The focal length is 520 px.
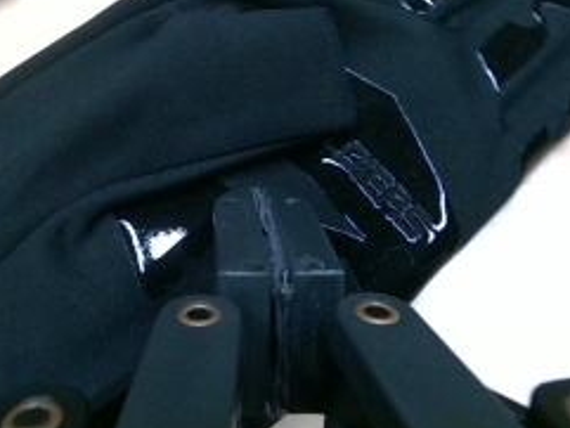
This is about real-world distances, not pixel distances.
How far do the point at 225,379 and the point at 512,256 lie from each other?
9.0cm

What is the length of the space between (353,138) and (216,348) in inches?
2.69

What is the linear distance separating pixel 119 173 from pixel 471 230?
73 mm

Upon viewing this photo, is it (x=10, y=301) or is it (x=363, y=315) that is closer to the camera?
(x=363, y=315)

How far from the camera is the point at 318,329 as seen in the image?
76 millimetres

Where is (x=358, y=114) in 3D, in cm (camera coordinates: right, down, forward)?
(1.6, -2.3, 12.0)

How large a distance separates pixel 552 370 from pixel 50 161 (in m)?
0.117

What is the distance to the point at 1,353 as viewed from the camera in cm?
8.8

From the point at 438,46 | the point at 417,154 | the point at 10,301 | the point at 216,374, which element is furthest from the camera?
the point at 438,46

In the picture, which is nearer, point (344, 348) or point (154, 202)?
point (344, 348)

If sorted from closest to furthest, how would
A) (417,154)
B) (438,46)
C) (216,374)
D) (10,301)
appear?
1. (216,374)
2. (10,301)
3. (417,154)
4. (438,46)

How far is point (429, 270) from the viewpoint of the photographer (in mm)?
103

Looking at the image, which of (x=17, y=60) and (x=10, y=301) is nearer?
(x=10, y=301)

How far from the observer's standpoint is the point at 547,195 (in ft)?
0.435

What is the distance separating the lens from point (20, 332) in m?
0.089

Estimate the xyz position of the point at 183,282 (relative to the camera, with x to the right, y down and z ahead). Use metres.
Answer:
(-0.020, 0.013, 0.099)

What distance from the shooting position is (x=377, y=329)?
68mm

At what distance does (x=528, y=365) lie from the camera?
12.0cm

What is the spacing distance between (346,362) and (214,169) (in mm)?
58

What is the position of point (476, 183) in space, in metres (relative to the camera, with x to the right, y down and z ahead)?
(0.038, -0.006, 0.111)

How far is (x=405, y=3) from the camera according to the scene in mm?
143

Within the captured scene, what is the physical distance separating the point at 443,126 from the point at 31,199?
0.295ft

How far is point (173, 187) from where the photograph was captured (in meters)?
0.109
